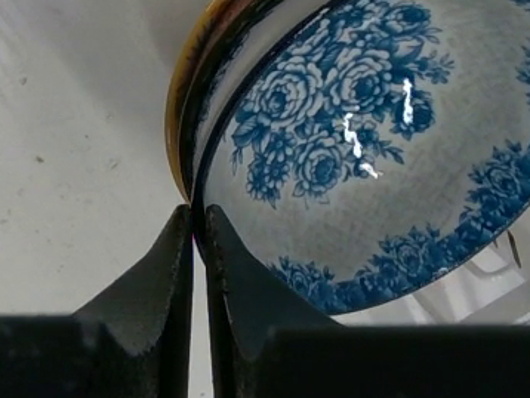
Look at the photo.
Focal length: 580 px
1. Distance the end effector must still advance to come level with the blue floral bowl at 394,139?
38 millimetres
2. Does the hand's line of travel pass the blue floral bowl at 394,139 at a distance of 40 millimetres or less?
no
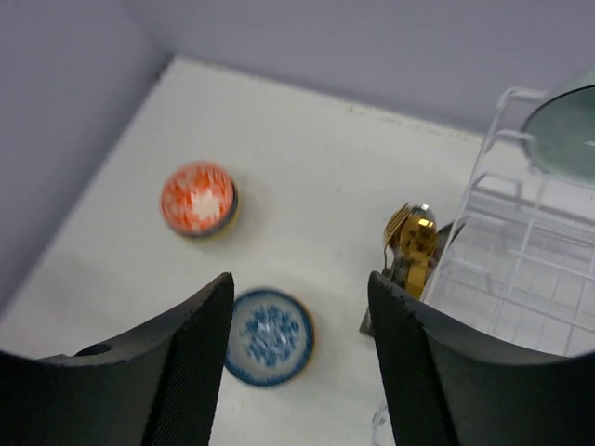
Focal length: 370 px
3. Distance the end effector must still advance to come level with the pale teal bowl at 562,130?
143 millimetres
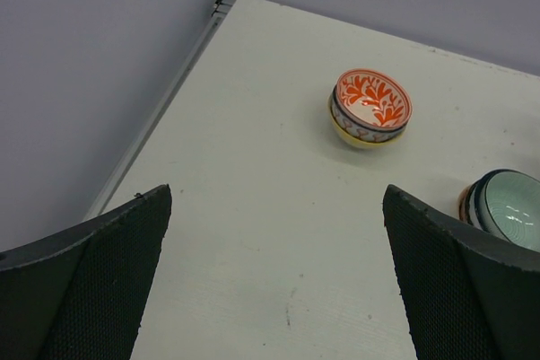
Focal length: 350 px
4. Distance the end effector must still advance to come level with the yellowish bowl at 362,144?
260 millimetres
